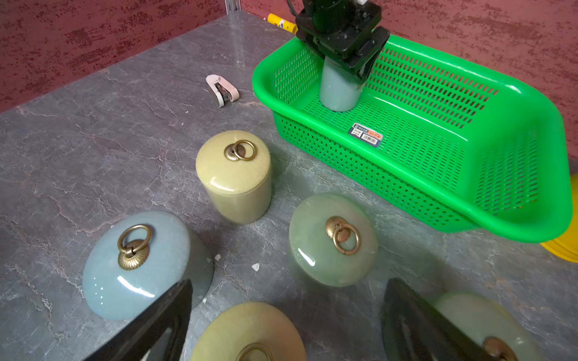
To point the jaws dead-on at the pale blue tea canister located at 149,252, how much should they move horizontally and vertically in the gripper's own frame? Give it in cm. Left by 10.8 cm / down by 3.3 cm.
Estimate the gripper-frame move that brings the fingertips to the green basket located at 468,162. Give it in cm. Right by 30.2 cm / down by 4.2 cm / forward by 25.2 cm.
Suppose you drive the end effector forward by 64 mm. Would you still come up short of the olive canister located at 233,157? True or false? True.
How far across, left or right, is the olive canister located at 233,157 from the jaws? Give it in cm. Left by 5.4 cm.
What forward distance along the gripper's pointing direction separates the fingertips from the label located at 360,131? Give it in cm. 29.9 cm.
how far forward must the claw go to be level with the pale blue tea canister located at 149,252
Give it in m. 0.055 m.
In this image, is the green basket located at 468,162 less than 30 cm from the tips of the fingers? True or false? False.
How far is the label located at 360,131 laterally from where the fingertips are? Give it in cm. Right by 13.2 cm.
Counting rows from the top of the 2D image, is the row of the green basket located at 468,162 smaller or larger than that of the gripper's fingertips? Smaller.
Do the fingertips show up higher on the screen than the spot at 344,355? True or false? True.
